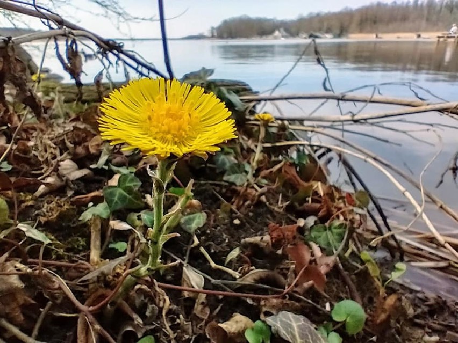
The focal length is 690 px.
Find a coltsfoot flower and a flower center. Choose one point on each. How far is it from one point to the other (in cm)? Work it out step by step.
Coltsfoot flower: at (165, 118), depth ≈ 15.4 cm
Flower center: at (170, 121), depth ≈ 15.4 cm
Gap in the image plane ≈ 0.1 cm
Depth gap = 15.4 − 15.4 = 0.0 cm
Distance = √(gap in the image plane² + depth gap²) = √(0.1² + 0.0²) = 0.1 cm
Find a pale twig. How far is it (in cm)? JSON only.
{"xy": [218, 266], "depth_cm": 20.5}
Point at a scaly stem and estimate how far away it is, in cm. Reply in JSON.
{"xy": [158, 211], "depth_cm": 16.5}
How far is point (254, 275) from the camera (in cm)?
20.5
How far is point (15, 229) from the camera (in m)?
0.195
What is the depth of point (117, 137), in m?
0.146
